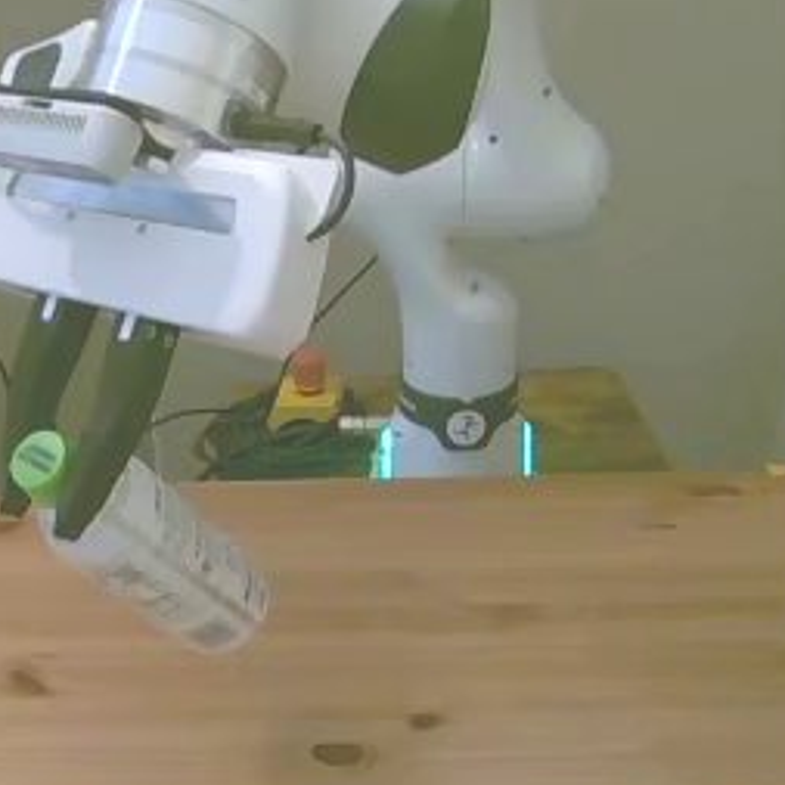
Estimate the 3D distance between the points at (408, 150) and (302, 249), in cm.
15.4
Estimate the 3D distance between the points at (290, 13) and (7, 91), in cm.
13.4
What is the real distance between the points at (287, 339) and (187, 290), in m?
0.04
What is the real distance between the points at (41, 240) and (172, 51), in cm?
10.3
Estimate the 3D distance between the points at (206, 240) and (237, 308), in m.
0.04
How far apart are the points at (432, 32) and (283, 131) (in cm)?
12.7
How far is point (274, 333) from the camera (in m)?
0.49
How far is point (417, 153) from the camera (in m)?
0.61
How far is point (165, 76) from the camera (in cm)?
49.5
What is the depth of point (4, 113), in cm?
56.0
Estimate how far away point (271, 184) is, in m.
0.48
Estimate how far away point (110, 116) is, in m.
0.52
